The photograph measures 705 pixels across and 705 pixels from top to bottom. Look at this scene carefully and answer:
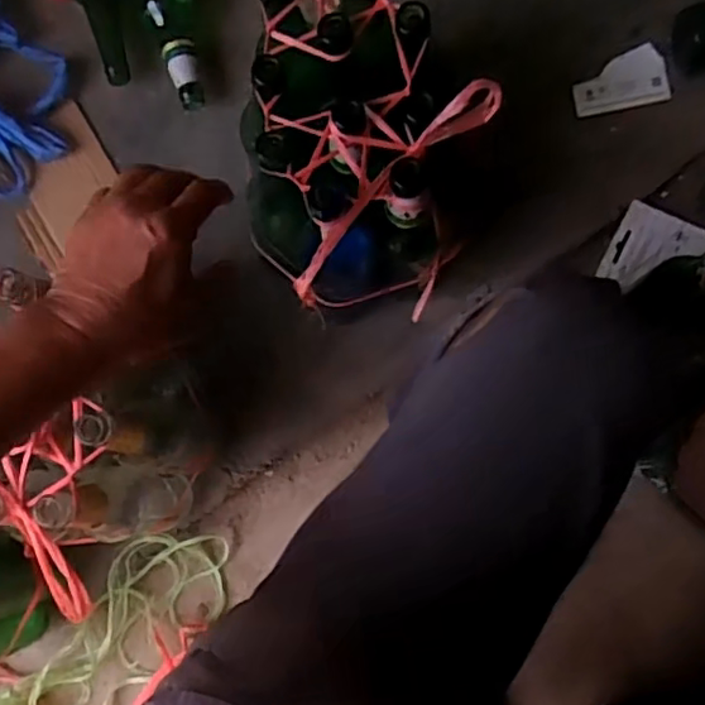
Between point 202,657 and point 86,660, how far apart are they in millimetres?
433

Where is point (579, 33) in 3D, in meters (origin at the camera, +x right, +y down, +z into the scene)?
(0.243, -0.341, 0.835)

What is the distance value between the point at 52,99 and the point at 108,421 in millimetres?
458

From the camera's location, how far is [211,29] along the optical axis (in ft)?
2.756

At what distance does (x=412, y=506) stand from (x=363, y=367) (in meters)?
0.458

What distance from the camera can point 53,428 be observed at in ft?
1.840

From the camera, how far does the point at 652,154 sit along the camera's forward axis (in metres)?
0.815

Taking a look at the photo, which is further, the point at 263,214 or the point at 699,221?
the point at 699,221

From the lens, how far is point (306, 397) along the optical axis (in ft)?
2.594

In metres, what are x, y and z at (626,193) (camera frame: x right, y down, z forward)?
(0.289, -0.165, 0.809)

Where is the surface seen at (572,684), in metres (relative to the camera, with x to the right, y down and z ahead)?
(0.235, 0.356, 0.764)

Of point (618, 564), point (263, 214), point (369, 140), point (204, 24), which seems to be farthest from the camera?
point (204, 24)

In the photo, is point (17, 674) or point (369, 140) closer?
point (369, 140)

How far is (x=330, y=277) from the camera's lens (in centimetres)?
68.1

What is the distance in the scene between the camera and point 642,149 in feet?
2.665

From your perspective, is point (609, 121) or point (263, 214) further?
point (609, 121)

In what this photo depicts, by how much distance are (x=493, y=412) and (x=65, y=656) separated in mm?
641

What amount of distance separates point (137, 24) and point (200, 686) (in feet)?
2.319

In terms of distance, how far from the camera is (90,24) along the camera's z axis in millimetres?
819

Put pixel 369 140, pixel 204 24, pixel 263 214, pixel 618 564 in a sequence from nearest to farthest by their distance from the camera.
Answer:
pixel 369 140
pixel 263 214
pixel 618 564
pixel 204 24

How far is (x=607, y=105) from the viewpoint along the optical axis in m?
0.818

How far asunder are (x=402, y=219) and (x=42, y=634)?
1.920ft

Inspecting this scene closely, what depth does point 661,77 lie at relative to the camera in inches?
32.13
